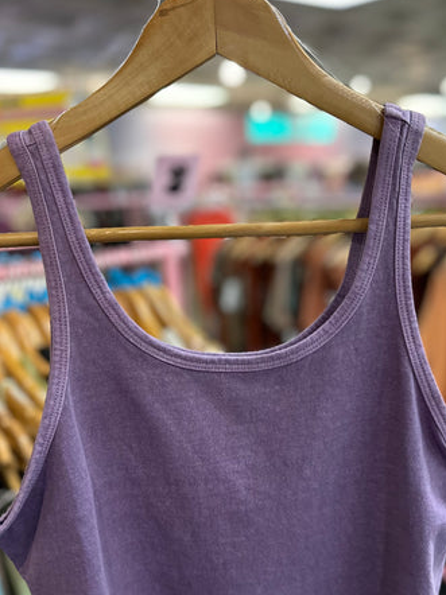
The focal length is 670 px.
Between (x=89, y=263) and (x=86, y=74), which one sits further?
(x=86, y=74)

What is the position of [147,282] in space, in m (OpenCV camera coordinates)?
(-0.20, -0.04, 1.80)

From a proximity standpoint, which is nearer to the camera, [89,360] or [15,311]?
[89,360]

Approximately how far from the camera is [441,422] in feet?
2.46

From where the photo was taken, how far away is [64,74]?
10.4m

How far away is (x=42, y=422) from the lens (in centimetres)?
73

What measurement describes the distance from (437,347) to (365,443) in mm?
1700

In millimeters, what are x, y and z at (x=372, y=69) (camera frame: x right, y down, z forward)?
(2486, -3777, 11169)

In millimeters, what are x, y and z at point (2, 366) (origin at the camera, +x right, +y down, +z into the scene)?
(-497, 158, 1520)

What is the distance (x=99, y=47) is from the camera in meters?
9.03

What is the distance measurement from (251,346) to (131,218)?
1727mm

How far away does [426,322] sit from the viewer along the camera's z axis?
2395 mm

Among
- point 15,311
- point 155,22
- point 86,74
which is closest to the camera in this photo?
point 155,22

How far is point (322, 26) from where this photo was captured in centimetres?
806

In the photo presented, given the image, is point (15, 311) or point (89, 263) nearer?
point (89, 263)

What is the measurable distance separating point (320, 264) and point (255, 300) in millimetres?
507

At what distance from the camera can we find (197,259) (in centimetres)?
502

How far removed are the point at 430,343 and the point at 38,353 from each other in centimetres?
143

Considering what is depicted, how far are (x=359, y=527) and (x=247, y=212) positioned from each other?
5098 mm

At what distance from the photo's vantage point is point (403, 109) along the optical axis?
2.41 feet

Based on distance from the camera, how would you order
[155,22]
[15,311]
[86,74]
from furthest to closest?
1. [86,74]
2. [15,311]
3. [155,22]

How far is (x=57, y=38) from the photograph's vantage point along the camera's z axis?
8.63 m

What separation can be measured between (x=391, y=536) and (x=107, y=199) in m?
4.85
